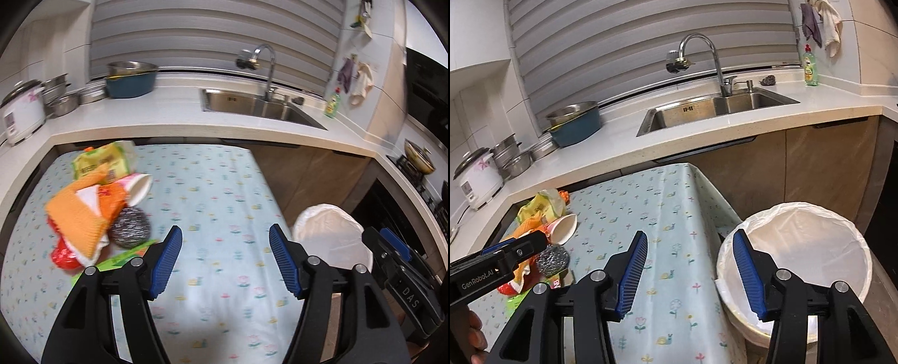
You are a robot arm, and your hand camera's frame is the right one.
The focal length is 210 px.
1. Compute the depth of the spot at 656,183 in camera coordinates. (in mm) Answer in a sentence.
It's 502 millimetres away.
2. In three-dimensional space, how far apart are the spot at 790,155 and the dish soap bottle at 810,68? (in mm) Tell me briefly.
Around 590 millimetres.
3. Is the spot at 790,155 further away from the camera than the dish soap bottle at 810,68? Answer yes or no.
No.
